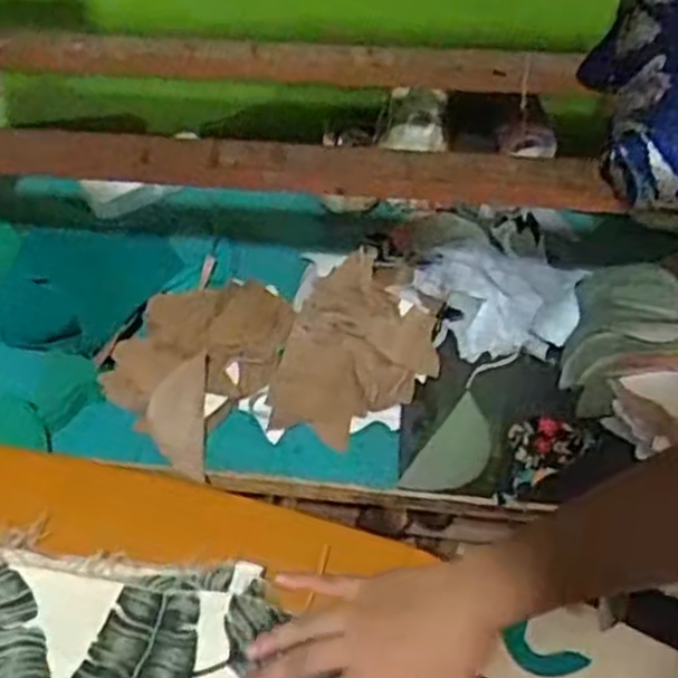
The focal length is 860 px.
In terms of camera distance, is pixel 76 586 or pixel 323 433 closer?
pixel 76 586

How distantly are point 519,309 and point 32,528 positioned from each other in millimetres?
472

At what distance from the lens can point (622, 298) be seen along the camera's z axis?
812 millimetres

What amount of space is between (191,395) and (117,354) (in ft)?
0.314

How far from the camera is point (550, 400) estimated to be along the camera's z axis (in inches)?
31.44

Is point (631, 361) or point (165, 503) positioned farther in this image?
point (631, 361)

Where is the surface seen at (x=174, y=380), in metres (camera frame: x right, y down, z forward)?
(-0.152, 0.038, 0.794)

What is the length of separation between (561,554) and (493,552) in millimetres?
40

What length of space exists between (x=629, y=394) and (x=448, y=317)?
0.177m

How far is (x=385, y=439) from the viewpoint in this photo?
78.5 cm

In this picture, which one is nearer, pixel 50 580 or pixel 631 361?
pixel 50 580

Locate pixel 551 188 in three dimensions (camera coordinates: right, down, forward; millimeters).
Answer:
(157, -112, 641)

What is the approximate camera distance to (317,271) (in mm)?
894

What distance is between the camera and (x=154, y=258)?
89.7 cm

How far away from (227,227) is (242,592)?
1.570 feet

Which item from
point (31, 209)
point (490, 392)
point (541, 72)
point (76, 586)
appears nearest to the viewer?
point (76, 586)

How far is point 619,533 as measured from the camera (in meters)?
0.485

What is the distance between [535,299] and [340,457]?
9.51 inches

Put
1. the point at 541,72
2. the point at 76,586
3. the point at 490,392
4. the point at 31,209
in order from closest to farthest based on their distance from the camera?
1. the point at 76,586
2. the point at 541,72
3. the point at 490,392
4. the point at 31,209

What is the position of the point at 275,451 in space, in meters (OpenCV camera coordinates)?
(-0.058, 0.102, 0.787)

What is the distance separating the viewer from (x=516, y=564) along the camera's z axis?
0.506 meters

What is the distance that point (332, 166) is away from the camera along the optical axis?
26.22 inches

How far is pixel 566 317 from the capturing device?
81.7 centimetres
